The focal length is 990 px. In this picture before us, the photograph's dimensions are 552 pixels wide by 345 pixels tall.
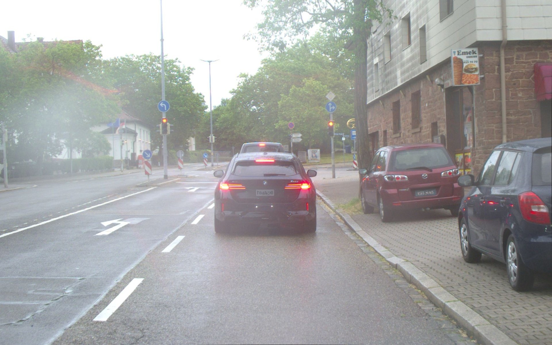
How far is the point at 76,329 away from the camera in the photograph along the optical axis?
8492mm

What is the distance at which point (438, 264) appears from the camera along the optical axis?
12.4 meters

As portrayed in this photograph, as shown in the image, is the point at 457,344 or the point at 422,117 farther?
the point at 422,117

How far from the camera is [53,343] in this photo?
25.4ft

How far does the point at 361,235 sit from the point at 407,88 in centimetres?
1751

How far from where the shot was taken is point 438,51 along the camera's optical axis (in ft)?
93.7

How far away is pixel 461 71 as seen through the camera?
23.5 meters

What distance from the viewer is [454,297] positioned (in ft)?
31.7

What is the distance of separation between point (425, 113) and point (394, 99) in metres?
5.33

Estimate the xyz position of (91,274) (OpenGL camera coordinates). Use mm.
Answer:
(-2257, -1303, -12180)

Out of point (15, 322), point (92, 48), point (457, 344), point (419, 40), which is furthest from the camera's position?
point (92, 48)

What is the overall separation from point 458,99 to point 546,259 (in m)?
19.2

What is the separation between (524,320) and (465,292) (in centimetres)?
141

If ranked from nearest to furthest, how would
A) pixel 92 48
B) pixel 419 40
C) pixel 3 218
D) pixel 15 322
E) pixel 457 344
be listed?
pixel 457 344, pixel 15 322, pixel 3 218, pixel 419 40, pixel 92 48

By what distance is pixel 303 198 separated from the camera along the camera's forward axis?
17366mm

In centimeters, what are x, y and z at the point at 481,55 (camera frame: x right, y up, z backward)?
(496, 271, -2355)

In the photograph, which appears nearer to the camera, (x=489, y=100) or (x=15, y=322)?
(x=15, y=322)

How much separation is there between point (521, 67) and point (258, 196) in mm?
9183

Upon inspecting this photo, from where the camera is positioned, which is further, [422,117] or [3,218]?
[422,117]

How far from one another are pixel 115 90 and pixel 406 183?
62.8 m

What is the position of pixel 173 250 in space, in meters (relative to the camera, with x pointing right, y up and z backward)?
(-1.55, -1.24, -15.06)

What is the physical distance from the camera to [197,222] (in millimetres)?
21251

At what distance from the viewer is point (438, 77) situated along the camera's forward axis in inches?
1172
